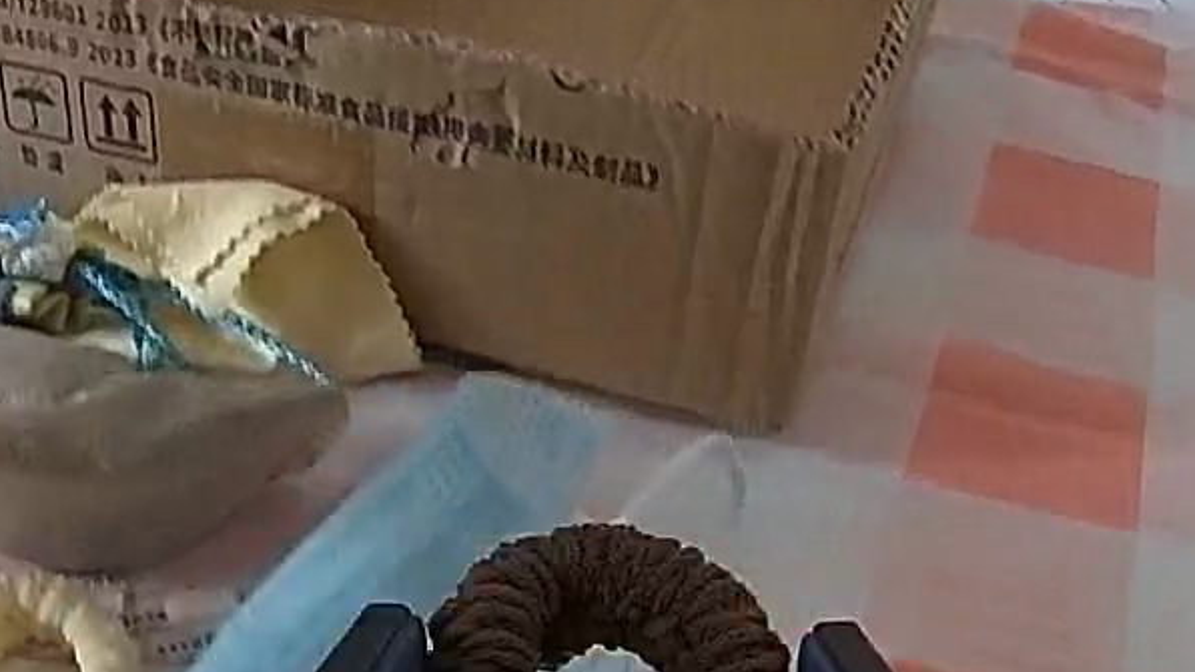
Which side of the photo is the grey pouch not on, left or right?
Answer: right
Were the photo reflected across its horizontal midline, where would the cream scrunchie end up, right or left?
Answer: left
